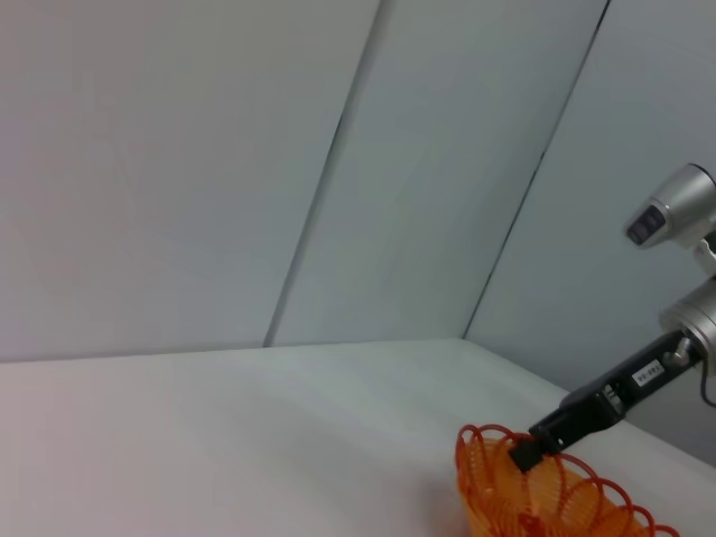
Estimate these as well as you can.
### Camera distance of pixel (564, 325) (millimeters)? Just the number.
878

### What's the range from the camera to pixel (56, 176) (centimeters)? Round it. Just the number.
40

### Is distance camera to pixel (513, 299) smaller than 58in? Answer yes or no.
Yes

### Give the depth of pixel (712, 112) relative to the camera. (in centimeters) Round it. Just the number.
79

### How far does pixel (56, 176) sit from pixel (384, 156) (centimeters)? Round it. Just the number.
31

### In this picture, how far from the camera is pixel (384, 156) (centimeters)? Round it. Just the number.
63

